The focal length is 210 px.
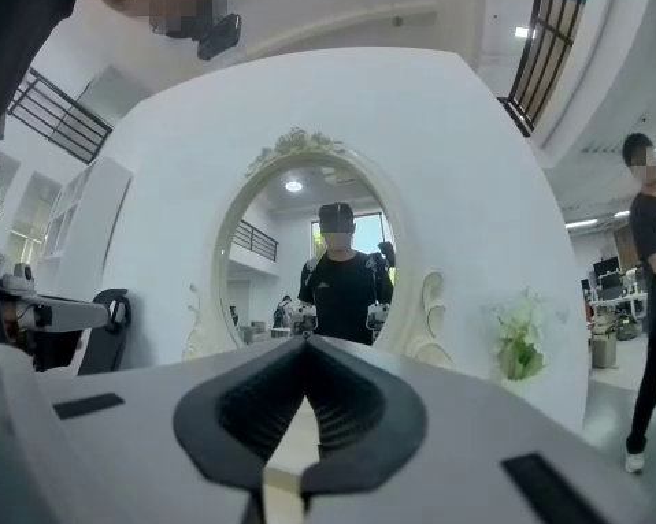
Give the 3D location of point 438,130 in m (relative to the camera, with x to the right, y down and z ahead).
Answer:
(0.293, -0.330, 0.441)

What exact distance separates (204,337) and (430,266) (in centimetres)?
54.7

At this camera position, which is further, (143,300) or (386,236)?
(143,300)

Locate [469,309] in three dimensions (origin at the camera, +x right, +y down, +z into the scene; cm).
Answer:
(26.0, 9.2, 34.6)

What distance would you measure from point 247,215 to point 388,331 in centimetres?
46.2

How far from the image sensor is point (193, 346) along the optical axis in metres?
0.471

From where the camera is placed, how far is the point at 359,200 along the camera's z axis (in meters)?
0.456

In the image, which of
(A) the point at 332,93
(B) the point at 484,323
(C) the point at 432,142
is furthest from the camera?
(A) the point at 332,93

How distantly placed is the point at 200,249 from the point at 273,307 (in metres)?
0.282

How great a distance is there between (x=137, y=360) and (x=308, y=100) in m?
1.115

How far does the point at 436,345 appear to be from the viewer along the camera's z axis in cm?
34.3

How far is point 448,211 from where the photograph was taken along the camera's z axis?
0.395 m

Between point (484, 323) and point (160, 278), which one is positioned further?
point (160, 278)

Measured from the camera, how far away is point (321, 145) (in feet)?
1.537

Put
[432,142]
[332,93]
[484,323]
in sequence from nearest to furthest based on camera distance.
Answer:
1. [484,323]
2. [432,142]
3. [332,93]

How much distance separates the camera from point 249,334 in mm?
485

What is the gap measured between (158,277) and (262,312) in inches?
16.79

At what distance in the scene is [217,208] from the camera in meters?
0.554

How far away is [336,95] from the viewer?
547 mm

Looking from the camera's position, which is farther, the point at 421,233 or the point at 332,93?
the point at 332,93

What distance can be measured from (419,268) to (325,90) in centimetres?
64.3

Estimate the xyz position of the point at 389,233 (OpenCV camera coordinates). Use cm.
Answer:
(12.7, -5.8, 41.6)

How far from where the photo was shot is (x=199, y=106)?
81.6 centimetres
